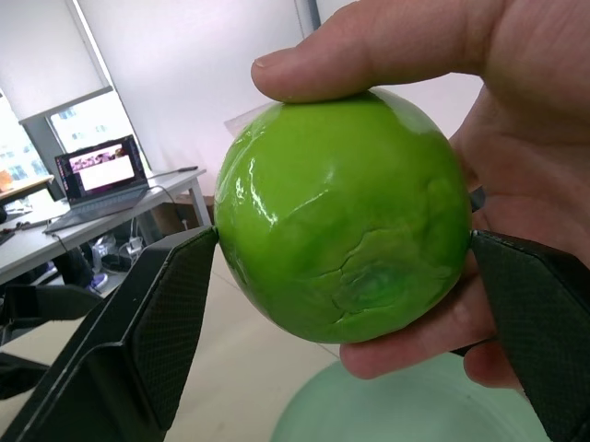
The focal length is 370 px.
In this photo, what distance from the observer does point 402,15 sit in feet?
0.27

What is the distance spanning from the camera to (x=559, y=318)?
2.66 inches

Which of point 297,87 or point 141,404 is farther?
point 297,87

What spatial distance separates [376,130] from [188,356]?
6.6cm

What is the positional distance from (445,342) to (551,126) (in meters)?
0.07

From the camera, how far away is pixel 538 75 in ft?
0.25

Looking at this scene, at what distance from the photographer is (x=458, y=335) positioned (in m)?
0.11

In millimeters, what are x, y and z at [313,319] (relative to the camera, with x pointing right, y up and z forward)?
(6, -27, 98)

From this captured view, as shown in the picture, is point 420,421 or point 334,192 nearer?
point 334,192

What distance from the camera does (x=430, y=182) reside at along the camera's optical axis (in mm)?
86

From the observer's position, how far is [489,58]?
83 millimetres

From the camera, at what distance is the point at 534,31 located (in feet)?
0.24

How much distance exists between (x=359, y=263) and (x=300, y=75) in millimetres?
50

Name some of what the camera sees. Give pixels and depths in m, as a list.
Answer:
- apple (346, 215): 0.081 m

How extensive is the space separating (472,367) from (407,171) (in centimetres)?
7.3

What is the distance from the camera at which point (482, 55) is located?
8.3 cm

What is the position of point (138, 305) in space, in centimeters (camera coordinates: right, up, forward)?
(-2.7, -1.5, 6.4)

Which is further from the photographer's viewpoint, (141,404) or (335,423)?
(335,423)
